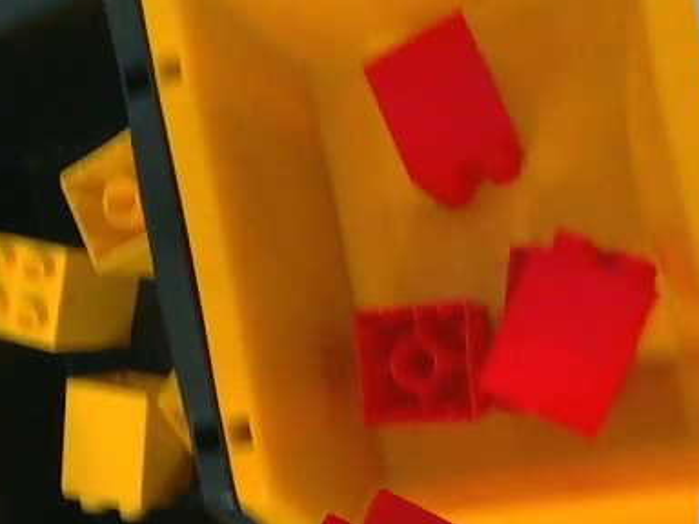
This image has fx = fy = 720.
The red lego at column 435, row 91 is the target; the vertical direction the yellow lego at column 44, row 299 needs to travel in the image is up.
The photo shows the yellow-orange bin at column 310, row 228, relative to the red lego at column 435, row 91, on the left.
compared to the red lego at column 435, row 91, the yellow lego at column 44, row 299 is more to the left in this shot.
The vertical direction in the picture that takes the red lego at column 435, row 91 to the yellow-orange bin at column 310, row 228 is down.
